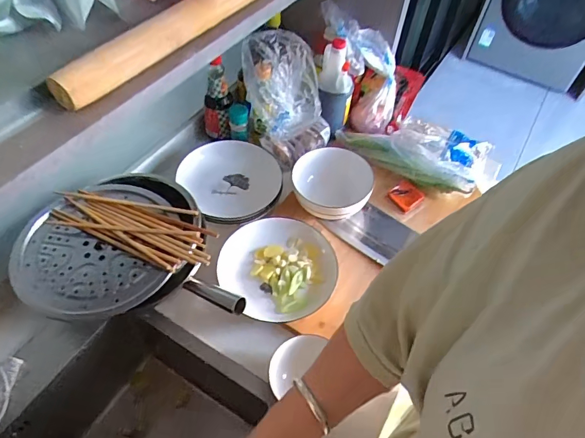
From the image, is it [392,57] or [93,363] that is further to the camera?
[392,57]

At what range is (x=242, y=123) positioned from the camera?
2.950 feet

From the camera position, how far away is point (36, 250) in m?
0.635

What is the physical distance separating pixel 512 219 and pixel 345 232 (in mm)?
568

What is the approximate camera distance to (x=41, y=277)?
60.7cm

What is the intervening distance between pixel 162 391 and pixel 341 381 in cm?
53.7

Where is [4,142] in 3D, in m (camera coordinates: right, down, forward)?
(-0.202, -0.054, 0.289)

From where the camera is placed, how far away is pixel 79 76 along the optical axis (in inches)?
11.99

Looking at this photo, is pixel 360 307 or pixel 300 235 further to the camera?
pixel 300 235

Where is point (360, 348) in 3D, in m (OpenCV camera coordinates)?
(0.069, 0.131, 0.416)

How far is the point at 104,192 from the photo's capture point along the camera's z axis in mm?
715

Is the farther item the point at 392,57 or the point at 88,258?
the point at 392,57

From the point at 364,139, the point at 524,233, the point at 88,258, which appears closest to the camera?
the point at 524,233

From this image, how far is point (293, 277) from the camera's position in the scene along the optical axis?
2.329 ft

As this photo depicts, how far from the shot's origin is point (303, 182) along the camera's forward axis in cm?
81.7

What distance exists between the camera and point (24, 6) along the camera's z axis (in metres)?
0.331

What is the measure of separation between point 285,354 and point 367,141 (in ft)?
1.700

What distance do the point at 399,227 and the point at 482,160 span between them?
295mm

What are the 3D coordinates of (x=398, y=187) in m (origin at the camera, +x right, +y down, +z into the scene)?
(0.225, -0.067, 0.873)

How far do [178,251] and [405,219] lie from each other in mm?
472

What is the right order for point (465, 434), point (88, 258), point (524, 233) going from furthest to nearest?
point (88, 258)
point (465, 434)
point (524, 233)

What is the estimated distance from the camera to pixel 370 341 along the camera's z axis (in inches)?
16.16

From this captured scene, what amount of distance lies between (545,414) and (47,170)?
1.160ft
